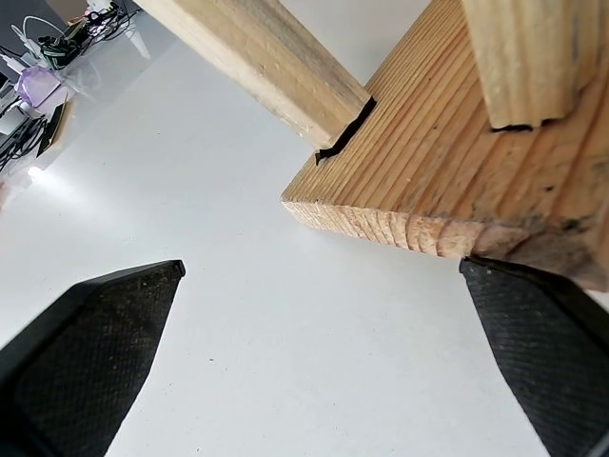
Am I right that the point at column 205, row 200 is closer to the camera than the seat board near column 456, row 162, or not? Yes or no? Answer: No
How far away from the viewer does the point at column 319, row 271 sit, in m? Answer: 0.167 metres
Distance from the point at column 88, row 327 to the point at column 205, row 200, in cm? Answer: 20.3 centimetres
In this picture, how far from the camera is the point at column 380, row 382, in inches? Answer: 4.9 inches
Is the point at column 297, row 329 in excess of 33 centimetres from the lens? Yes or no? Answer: No
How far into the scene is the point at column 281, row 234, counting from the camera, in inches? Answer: 7.6 inches
